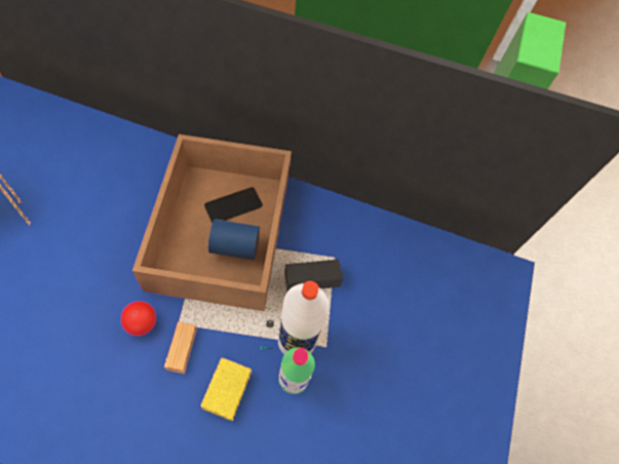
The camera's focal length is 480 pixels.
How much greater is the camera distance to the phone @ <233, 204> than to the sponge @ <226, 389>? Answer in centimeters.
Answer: 25.5 centimetres
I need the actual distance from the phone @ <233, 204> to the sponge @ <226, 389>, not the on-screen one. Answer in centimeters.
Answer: 48.5 centimetres
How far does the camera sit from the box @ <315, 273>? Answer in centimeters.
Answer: 116.9 centimetres
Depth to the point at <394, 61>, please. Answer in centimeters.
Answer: 108.6 centimetres
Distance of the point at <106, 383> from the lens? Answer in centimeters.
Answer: 104.2 centimetres
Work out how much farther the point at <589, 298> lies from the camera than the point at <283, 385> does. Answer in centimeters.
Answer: 122.6 centimetres
